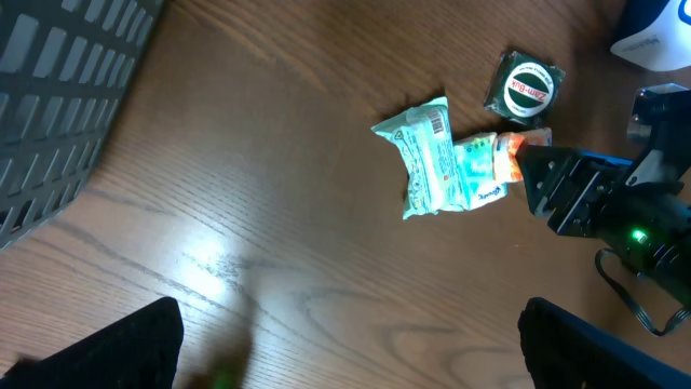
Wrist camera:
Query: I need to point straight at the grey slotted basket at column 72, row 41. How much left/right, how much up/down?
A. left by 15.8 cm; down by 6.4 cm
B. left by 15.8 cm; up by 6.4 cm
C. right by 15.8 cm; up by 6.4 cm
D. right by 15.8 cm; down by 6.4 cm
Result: B. left by 15.8 cm; up by 6.4 cm
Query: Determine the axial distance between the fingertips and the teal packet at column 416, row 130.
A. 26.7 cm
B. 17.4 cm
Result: A. 26.7 cm
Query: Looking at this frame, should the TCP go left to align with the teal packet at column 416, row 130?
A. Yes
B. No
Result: B. No
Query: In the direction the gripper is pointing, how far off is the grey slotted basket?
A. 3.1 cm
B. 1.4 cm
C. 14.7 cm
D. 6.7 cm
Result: C. 14.7 cm
